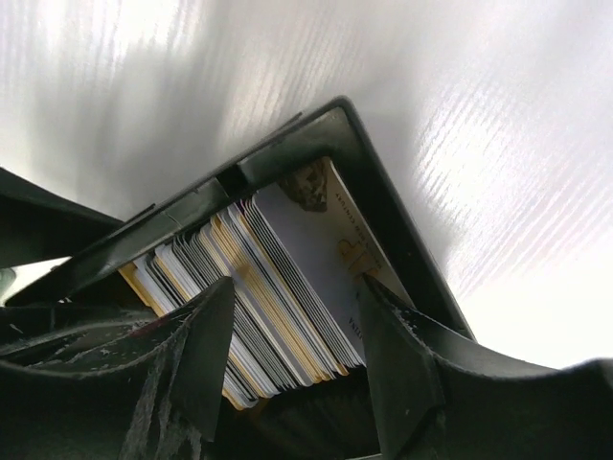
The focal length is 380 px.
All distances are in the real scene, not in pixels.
(1) What distance is there between point (337, 24) and point (556, 336)?
Solution: I'd say 7.1 inches.
(2) What distance is there between point (131, 103) and point (568, 263)?
Solution: I'd say 8.5 inches.
(3) What distance is there between point (484, 357) and point (69, 269)?
Solution: I'd say 5.0 inches.
(4) the depth at point (568, 263)?
Solution: Around 6.7 inches.
(5) How far away from the viewer does point (326, 236) sit?
Solution: 5.3 inches, roughly.
(6) Does point (131, 103) sit beyond the 12 inches mark from the camera? Yes or no?
Solution: no
